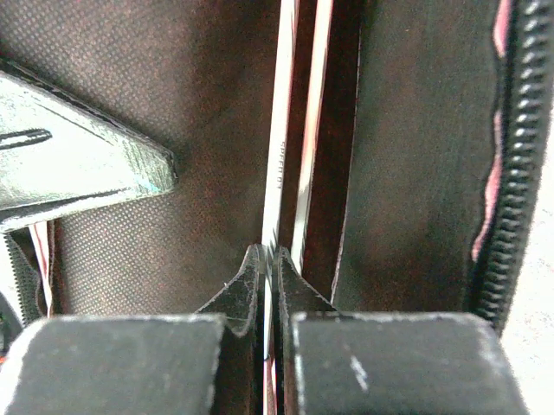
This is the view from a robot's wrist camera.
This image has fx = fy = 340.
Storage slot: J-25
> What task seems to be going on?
Handling thin shafts in a bag
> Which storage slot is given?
The storage slot is J-25.
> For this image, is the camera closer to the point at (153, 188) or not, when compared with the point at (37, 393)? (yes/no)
No.
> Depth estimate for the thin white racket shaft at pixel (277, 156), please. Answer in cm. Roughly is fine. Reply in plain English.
Close to 13 cm.
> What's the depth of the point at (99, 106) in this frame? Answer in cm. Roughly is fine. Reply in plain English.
Looks like 10 cm.
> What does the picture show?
A gripper's dark jaws are at two thin white shafts lying against a dark, zippered fabric bag or case.
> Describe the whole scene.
A dark brown fabric bag or case with a black zipper along its right side fills most of the view. Two thin, pale shafts run down the middle, and a light grey-green pointed piece comes in from the left. The gripper's dark jaws reach up from the bottom, meeting around the shafts.
